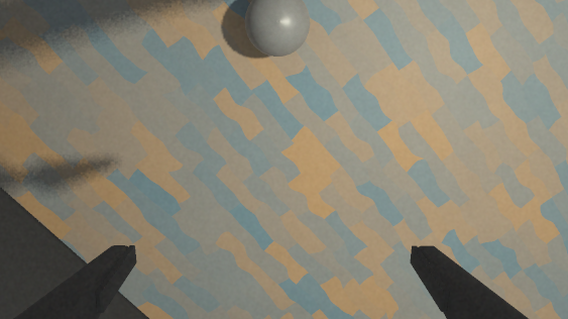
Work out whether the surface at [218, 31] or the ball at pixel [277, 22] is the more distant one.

surface at [218, 31]

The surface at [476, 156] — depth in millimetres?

489

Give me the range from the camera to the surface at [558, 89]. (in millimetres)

470

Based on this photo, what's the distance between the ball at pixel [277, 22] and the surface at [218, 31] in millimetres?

93

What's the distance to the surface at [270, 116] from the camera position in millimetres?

465

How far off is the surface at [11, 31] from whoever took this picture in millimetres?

427

